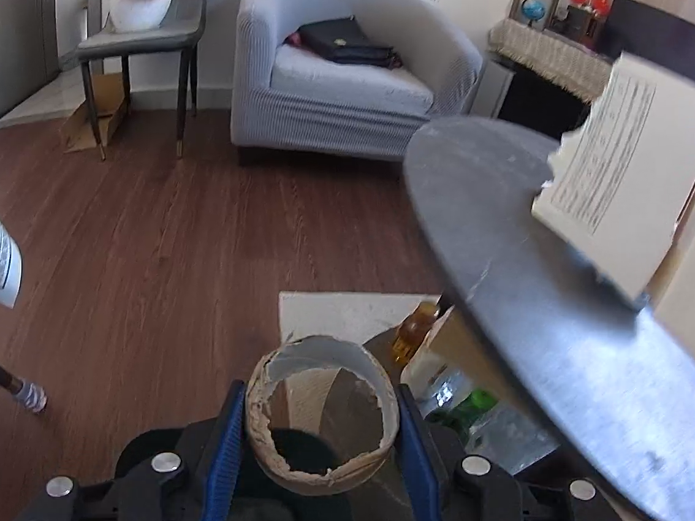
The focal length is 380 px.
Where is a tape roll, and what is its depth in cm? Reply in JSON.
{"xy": [307, 353], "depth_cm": 12.2}
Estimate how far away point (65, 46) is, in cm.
177.0
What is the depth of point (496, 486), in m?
0.07
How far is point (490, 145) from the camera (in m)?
0.32
